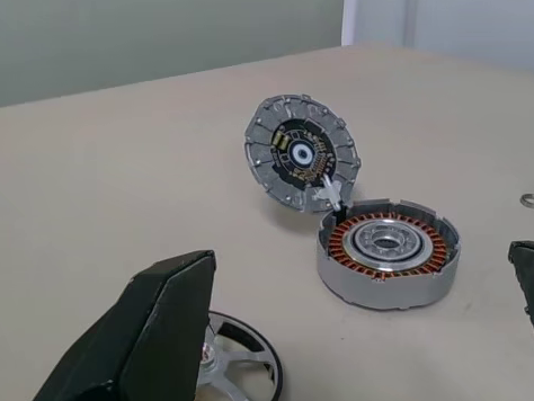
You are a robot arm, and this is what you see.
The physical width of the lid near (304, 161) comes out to 0.079m.
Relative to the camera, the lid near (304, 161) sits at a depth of 0.295m.
